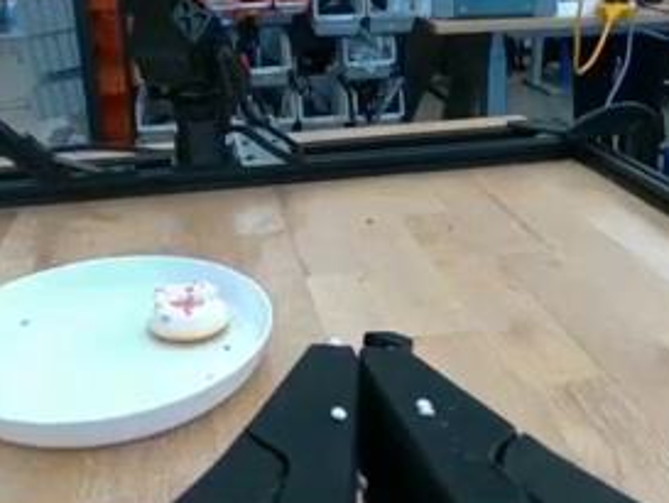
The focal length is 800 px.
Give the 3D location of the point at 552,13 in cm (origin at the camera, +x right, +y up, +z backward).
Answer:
(62.9, 69.4, -233.4)

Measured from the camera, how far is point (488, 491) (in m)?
0.065

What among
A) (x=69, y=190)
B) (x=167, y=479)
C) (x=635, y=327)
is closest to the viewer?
(x=167, y=479)

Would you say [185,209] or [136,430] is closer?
[136,430]

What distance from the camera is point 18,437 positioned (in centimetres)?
37.5

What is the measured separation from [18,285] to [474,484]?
0.491m

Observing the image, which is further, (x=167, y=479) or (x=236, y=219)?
(x=236, y=219)

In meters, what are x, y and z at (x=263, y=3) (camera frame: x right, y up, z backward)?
(-0.212, 0.724, -2.285)

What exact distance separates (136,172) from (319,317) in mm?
313

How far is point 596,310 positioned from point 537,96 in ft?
9.482

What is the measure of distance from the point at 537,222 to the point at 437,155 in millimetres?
162

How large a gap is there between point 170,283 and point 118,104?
2142 millimetres

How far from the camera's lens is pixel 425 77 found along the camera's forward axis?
92.78 inches

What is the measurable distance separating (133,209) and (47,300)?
0.206m

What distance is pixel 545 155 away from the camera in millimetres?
801

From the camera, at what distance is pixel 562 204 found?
685mm

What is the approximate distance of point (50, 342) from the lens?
47.6 cm

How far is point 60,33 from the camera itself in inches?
100.64

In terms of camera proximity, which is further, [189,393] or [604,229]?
[604,229]

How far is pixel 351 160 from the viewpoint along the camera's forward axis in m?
0.773

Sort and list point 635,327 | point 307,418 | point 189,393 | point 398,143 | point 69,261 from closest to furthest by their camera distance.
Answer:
point 307,418 → point 189,393 → point 635,327 → point 69,261 → point 398,143

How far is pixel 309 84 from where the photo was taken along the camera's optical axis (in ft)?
7.795

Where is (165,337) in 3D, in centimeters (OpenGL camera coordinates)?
(-10.2, -5.1, -46.9)
